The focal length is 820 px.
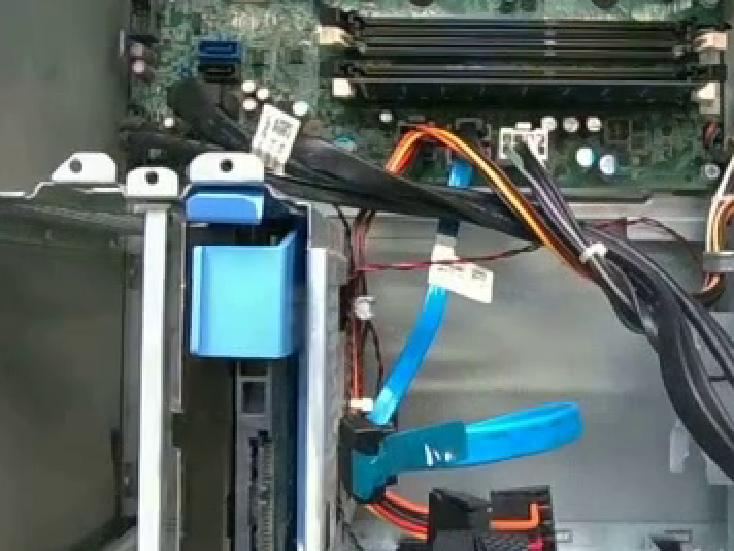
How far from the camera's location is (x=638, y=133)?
0.325 meters

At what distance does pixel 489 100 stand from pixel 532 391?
0.123m

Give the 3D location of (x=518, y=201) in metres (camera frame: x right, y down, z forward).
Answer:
(0.051, -0.025, 0.274)

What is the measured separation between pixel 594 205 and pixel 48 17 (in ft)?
0.707

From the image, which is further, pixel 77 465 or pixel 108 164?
pixel 77 465

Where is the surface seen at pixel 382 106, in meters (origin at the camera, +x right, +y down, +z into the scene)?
(0.007, -0.069, 0.332)

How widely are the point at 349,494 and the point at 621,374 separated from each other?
0.148m

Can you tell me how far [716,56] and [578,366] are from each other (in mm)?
138

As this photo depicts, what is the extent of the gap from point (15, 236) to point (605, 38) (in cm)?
22.9

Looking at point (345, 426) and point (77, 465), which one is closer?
point (345, 426)

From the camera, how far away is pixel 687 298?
26.1 centimetres

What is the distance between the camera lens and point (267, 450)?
7.90 inches

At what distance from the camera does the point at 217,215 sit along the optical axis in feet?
0.625

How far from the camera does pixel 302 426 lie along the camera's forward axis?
207 mm

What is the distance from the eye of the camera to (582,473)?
0.343 m

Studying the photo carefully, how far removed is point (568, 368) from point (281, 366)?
6.98 inches

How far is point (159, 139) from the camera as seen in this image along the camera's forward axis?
290 millimetres

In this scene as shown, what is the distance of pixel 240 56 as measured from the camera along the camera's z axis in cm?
33.4

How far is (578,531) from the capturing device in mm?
342

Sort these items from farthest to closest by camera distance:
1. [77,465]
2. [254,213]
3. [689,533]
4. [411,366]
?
1. [689,533]
2. [77,465]
3. [411,366]
4. [254,213]

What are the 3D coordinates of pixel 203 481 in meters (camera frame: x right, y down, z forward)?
(-0.039, 0.049, 0.200)

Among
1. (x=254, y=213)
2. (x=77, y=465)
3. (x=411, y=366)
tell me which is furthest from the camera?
(x=77, y=465)

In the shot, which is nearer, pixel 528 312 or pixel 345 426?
pixel 345 426
